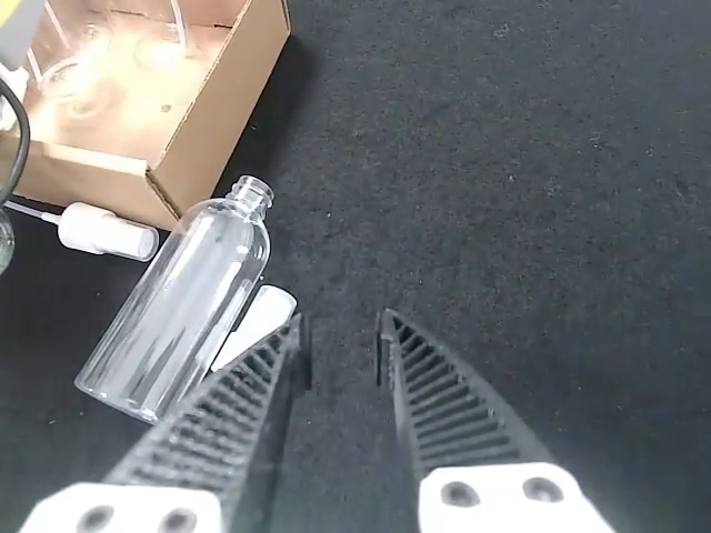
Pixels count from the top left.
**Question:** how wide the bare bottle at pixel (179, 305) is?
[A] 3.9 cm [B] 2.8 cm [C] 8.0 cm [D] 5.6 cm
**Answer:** A

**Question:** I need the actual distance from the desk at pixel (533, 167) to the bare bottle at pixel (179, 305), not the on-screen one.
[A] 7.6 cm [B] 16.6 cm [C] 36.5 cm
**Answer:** B

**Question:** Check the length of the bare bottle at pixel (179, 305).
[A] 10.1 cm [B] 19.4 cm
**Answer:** A

